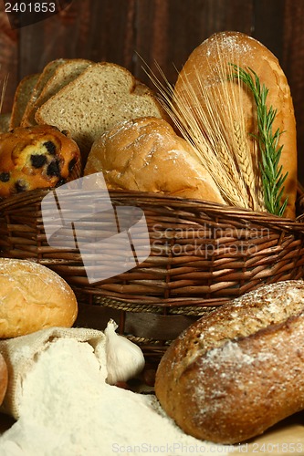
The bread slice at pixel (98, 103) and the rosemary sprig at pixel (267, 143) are 202 mm apart.
